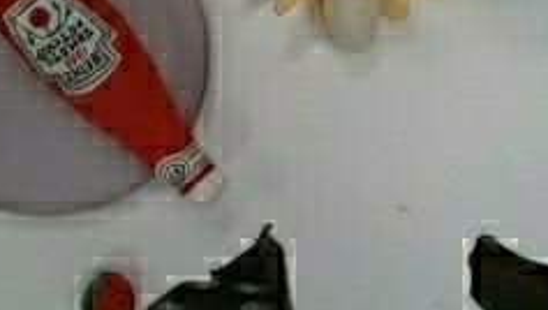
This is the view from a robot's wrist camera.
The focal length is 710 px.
Operator: need distance the spot at pixel <412, 216> to the spot at pixel <477, 204>
Report lengths in cm.
Robot: Approximately 5.0 centimetres.
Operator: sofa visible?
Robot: No.
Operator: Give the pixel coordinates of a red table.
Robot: I don't see the red table anywhere in the frame.
Operator: What's the z-distance of the ketchup at <89, 82> from the camera? Report lengths in cm.
Robot: Approximately 47.7 centimetres.
Operator: please estimate depth for the white table at <458, 135>
Report lengths in cm.
Robot: Approximately 54.8 centimetres.
